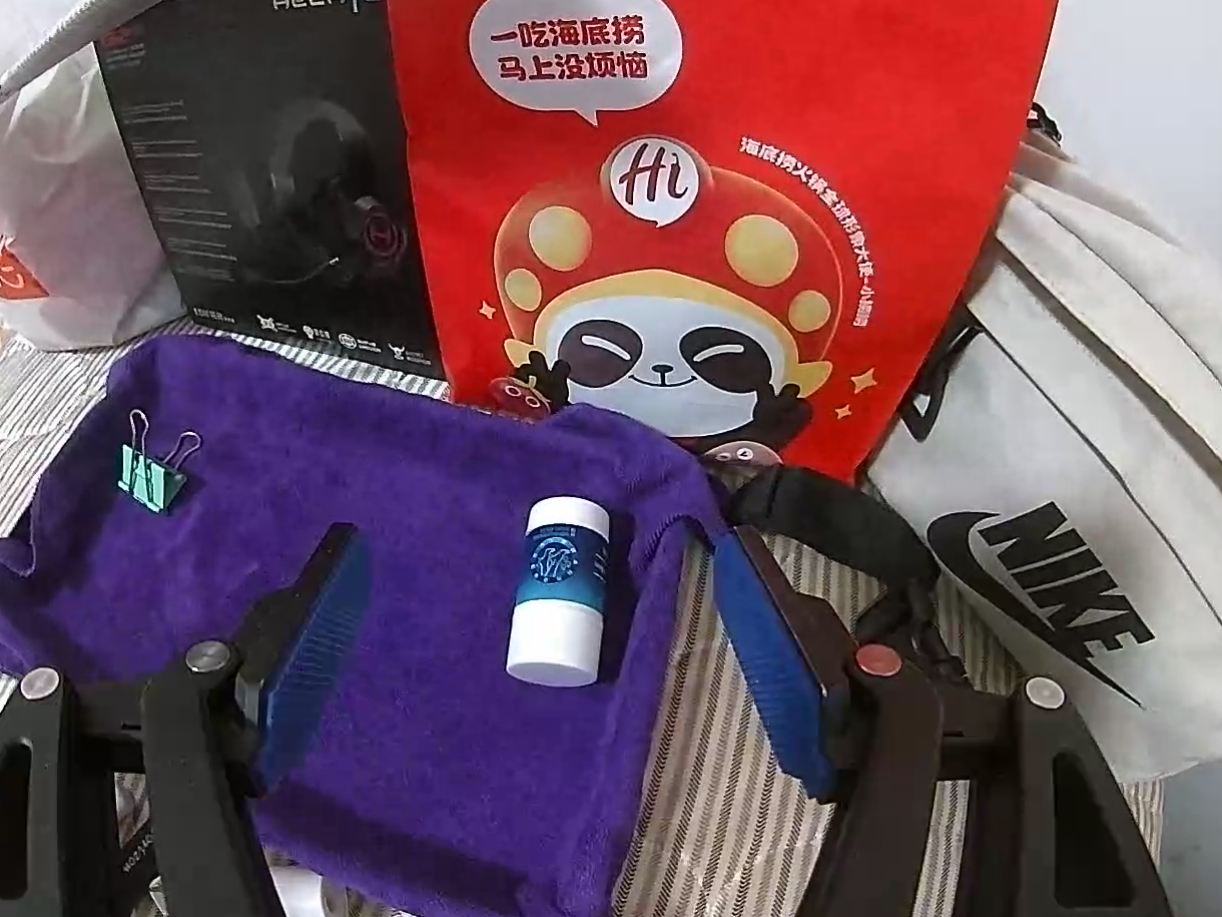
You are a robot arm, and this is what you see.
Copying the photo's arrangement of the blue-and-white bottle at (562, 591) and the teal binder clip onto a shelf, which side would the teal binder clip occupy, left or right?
Left.
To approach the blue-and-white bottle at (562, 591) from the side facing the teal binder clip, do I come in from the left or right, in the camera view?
Left.
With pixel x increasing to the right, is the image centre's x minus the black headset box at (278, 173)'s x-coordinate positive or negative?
Positive.
